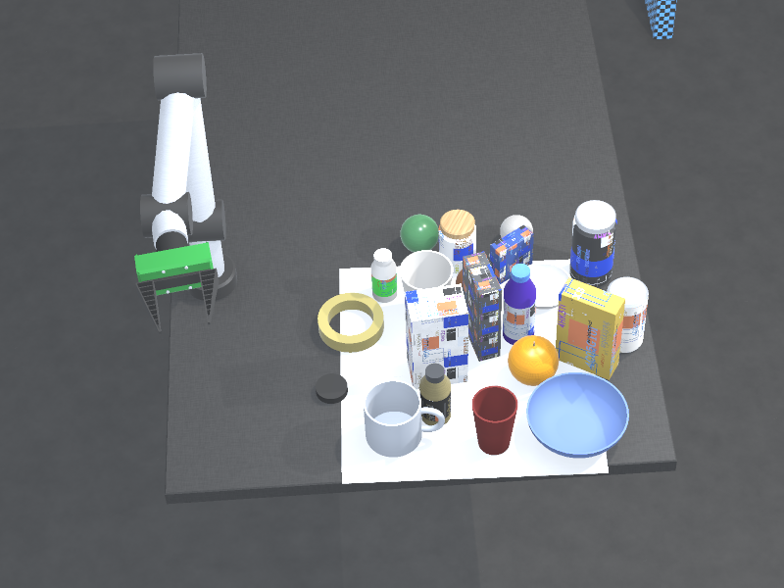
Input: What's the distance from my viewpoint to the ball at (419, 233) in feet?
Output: 9.9 feet
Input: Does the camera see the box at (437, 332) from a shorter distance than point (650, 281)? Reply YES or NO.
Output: YES
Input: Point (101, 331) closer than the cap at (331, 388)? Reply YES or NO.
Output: NO
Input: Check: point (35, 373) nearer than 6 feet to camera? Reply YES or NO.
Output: NO
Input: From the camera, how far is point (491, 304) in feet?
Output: 9.2 feet
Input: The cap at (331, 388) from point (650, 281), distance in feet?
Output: 4.7 feet
